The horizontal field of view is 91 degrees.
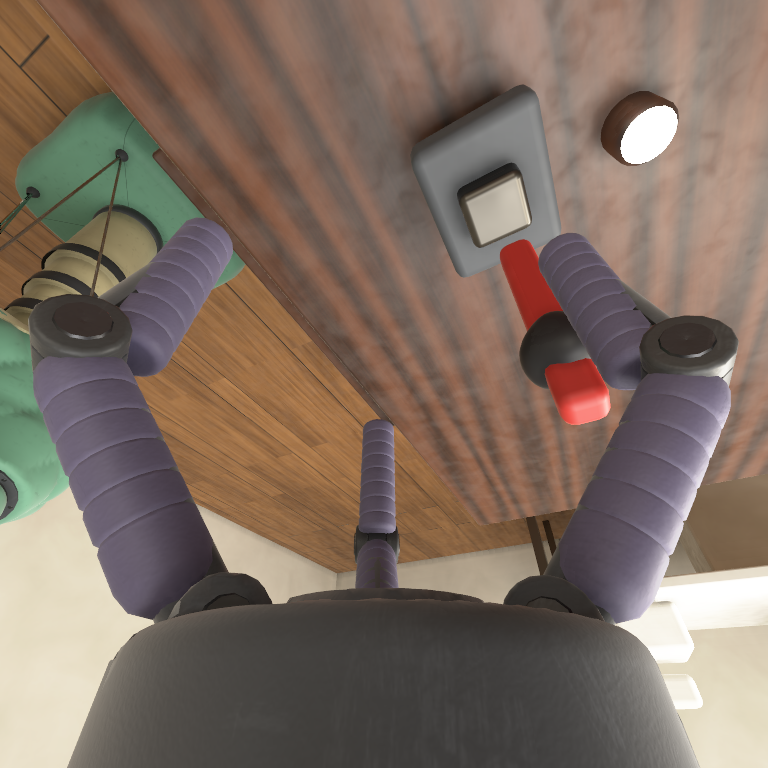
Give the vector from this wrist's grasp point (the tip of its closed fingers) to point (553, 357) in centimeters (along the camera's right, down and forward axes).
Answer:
(9.5, 0.5, 8.2)

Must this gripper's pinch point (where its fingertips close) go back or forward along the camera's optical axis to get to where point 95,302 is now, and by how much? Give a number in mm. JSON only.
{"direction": "back", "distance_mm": 62}

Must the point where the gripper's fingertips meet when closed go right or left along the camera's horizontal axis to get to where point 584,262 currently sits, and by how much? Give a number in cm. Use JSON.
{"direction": "right", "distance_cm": 4.9}

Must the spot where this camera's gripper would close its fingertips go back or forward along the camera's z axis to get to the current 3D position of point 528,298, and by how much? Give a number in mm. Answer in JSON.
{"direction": "forward", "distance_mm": 125}

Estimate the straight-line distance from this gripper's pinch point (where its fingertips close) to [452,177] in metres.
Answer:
0.300

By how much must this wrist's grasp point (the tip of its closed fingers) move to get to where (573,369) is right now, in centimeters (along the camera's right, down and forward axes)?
(10.3, 1.2, 7.5)

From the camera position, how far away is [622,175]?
420 millimetres

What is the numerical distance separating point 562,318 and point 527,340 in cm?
2.2

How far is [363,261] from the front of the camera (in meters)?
0.500

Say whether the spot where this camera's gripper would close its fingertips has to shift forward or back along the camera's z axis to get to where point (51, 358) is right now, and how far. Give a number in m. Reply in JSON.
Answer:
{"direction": "back", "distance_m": 0.068}

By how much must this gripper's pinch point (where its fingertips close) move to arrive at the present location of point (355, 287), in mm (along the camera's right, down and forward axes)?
(-40, -116, 401)

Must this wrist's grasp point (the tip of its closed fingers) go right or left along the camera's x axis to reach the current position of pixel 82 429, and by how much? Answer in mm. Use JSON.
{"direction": "left", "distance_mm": 45}

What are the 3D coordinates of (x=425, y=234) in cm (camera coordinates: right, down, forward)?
(5.2, -18.8, 47.2)

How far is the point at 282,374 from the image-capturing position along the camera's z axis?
179.3 centimetres

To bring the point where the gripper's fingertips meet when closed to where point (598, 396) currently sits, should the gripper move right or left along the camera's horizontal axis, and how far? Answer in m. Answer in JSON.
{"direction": "right", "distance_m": 0.109}

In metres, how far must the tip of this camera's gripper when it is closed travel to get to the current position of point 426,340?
0.481

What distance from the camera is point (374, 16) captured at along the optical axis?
0.327 metres

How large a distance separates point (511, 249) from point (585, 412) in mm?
156

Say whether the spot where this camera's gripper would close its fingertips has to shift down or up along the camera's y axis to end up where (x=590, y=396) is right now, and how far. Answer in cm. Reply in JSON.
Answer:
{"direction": "down", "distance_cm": 2.7}
